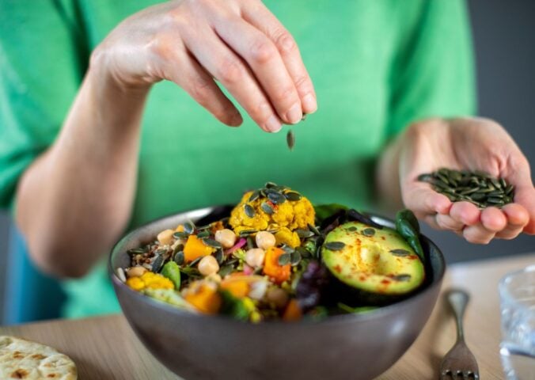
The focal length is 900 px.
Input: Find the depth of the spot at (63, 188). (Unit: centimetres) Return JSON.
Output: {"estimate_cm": 81.6}
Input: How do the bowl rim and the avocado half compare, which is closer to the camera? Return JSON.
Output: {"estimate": "bowl rim"}
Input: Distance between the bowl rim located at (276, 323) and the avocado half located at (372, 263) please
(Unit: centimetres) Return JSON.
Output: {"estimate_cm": 10.8}
